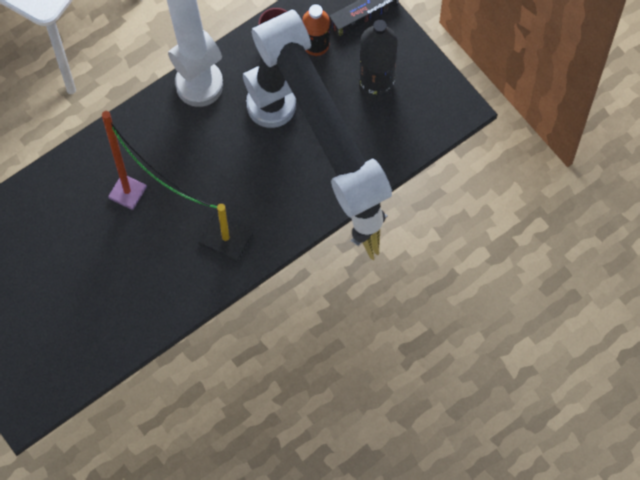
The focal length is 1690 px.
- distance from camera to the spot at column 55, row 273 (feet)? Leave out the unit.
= 13.3
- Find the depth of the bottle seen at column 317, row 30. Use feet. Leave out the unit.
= 13.6
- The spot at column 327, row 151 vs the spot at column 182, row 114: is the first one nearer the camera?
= Yes.
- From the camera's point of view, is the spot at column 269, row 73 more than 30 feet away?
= No.
